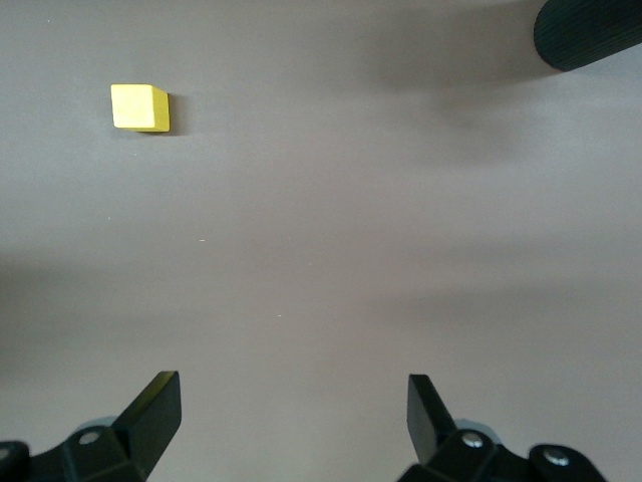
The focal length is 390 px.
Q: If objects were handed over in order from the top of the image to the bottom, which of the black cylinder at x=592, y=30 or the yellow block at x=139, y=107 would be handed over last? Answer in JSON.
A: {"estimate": "the yellow block"}
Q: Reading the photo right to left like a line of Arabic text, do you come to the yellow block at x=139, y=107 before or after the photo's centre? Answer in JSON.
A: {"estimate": "after"}
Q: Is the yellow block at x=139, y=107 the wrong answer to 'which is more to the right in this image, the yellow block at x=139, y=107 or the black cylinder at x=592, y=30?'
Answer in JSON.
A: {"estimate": "yes"}
